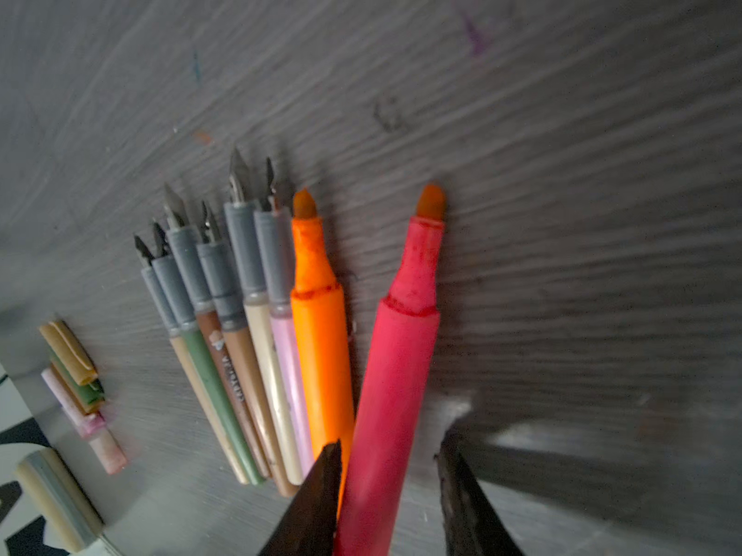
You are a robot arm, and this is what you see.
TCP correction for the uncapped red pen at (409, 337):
Right 0.5 centimeters / up 4.5 centimeters
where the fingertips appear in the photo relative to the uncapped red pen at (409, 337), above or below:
Below
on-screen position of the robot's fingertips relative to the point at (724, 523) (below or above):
Above
